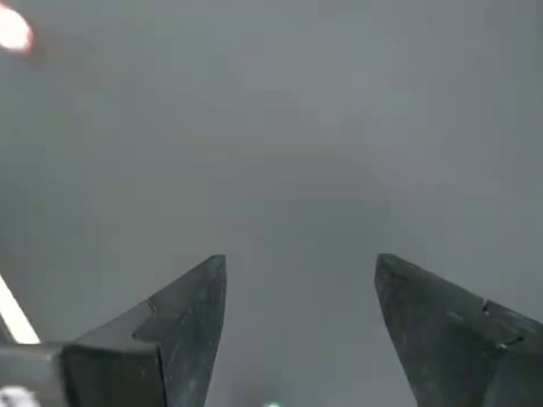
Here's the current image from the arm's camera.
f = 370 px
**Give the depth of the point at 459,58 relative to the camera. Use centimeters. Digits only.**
19.9

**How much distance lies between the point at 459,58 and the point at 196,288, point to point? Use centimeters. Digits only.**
19.4

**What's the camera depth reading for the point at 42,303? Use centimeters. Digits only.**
25.9

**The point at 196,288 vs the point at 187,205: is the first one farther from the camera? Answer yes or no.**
no

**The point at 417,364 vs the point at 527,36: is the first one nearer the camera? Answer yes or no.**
yes

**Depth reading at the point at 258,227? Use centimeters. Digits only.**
22.6

